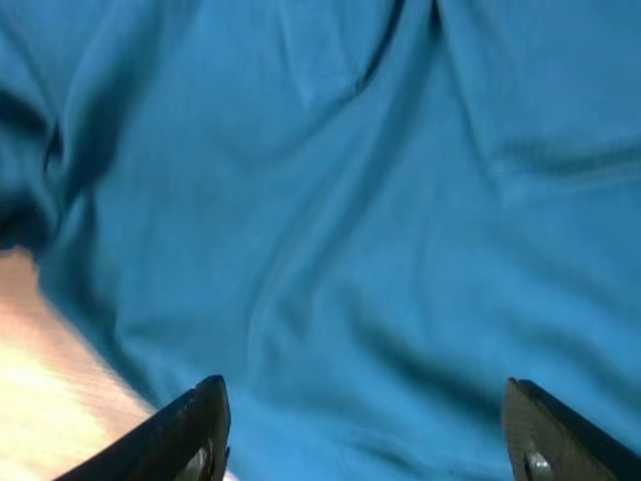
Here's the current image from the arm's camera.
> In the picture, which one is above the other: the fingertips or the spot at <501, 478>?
The fingertips.
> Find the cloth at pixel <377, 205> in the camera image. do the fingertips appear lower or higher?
Lower.
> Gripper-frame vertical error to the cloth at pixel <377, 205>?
2 centimetres down.
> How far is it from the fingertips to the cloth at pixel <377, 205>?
18 centimetres.
